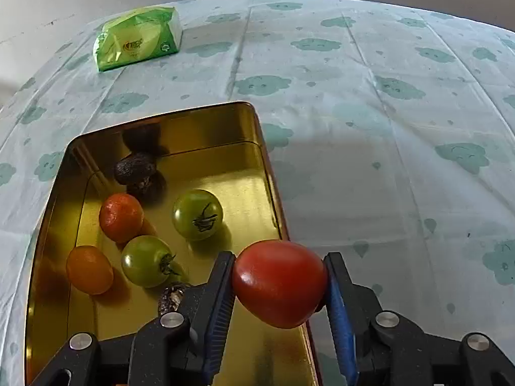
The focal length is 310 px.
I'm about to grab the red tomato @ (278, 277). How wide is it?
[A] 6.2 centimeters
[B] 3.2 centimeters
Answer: [B]
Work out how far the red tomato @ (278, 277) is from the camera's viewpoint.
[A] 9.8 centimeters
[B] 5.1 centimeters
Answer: [A]
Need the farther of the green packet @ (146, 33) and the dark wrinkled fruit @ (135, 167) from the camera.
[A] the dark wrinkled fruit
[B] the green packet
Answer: [B]
